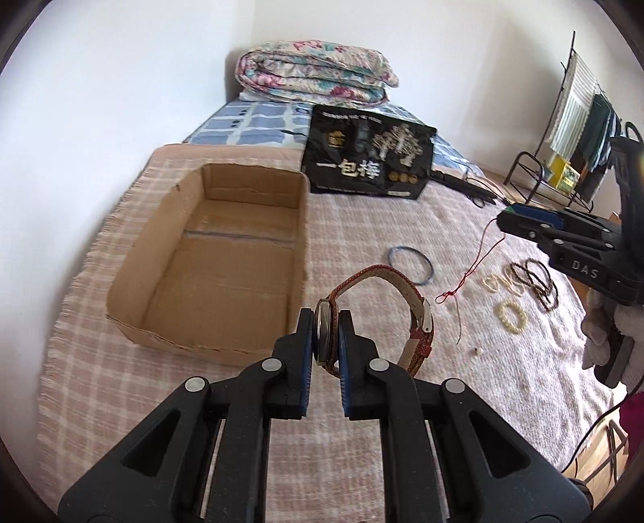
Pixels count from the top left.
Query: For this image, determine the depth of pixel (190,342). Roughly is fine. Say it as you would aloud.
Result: Twenty centimetres
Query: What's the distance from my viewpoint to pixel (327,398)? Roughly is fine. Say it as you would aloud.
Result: Twenty centimetres
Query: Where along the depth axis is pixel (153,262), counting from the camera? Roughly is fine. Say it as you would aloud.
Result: Twenty-three centimetres
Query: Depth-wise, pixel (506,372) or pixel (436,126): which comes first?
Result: Pixel (506,372)
